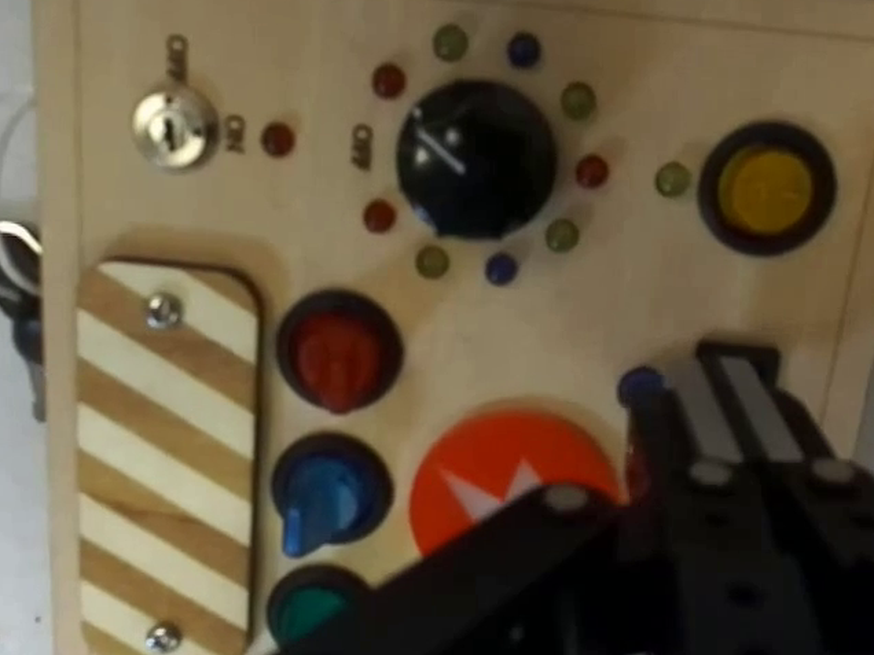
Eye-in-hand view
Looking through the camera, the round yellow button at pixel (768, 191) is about 16.9 cm away.
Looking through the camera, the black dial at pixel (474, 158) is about 16.2 cm away.
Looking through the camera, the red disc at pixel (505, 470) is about 18.6 cm away.
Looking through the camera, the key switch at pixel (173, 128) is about 16.9 cm away.
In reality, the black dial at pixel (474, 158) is 2.7 cm wide.
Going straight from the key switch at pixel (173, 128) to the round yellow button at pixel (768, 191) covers 10.0 cm.
